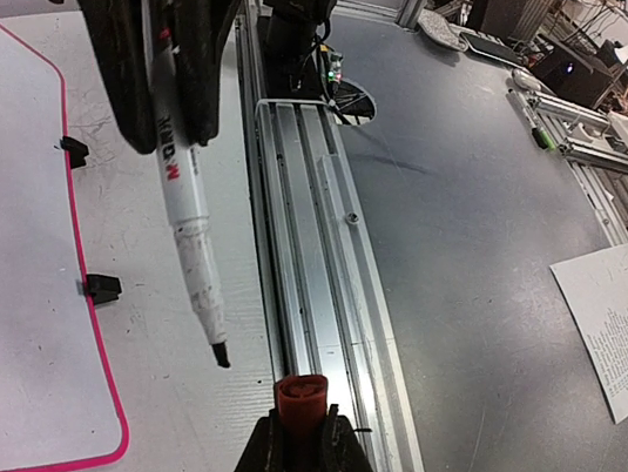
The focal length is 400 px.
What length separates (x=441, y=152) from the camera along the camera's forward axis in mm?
495

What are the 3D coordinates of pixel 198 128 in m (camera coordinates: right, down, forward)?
(-0.027, -0.025, 0.088)

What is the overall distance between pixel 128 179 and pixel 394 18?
58.4 centimetres

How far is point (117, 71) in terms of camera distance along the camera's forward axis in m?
0.077

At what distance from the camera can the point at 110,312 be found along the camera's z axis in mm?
293

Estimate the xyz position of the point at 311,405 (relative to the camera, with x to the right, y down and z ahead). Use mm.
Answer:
(0, 37, 83)

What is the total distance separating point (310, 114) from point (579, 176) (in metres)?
0.476

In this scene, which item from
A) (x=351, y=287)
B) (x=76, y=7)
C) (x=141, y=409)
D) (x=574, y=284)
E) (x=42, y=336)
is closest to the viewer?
(x=42, y=336)

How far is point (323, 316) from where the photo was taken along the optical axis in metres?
0.332

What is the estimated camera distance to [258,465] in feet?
0.226

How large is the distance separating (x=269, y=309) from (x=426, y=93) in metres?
0.415

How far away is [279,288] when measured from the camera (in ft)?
1.115

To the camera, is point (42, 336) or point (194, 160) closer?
point (194, 160)

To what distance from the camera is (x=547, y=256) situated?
0.447 metres

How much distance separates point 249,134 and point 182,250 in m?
0.383

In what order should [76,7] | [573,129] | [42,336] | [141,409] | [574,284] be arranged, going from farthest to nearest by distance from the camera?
[573,129], [76,7], [574,284], [141,409], [42,336]

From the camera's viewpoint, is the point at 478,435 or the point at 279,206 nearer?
the point at 478,435

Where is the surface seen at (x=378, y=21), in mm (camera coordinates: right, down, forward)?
(121, -396, 662)

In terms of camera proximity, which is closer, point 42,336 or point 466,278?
point 42,336

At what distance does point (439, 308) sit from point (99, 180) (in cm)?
35.6

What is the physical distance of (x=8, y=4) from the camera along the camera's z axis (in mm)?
463

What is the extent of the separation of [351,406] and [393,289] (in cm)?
11.8

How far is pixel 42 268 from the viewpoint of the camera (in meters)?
0.237
